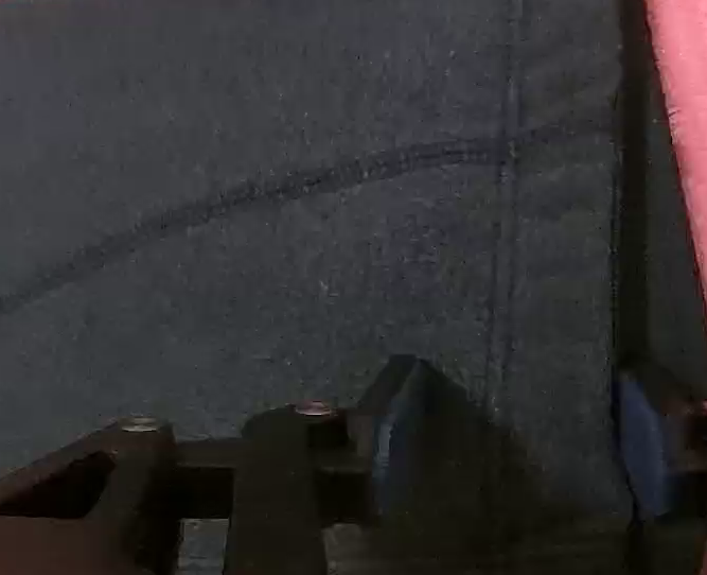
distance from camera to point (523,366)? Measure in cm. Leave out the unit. 12.7
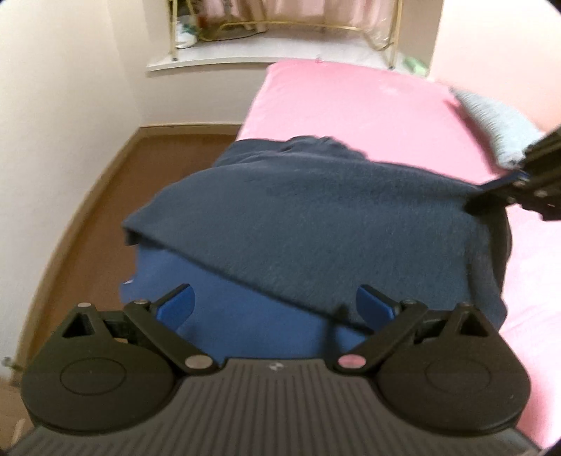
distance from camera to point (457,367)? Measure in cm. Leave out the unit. 4.9
